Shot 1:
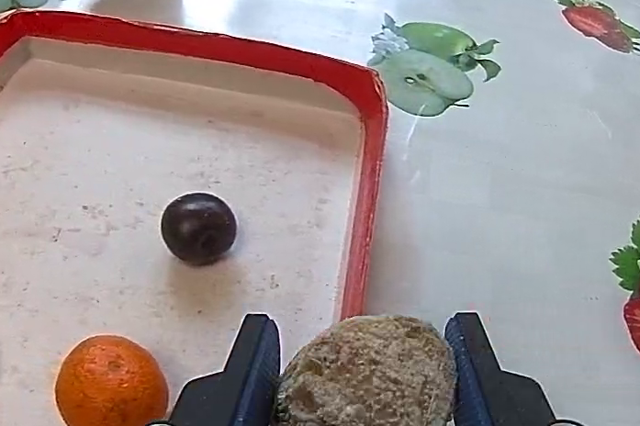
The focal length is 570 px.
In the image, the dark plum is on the left.
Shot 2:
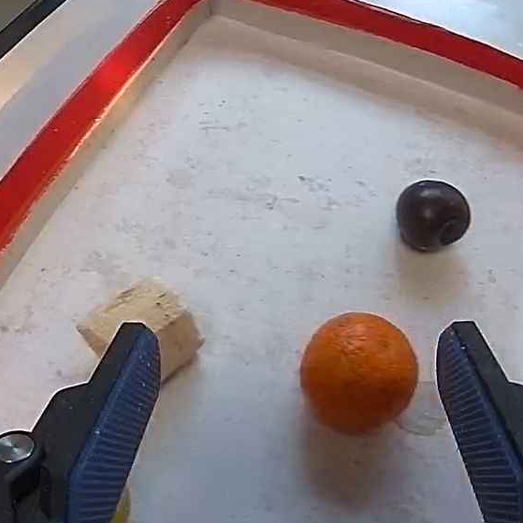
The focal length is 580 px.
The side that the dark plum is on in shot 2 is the right.
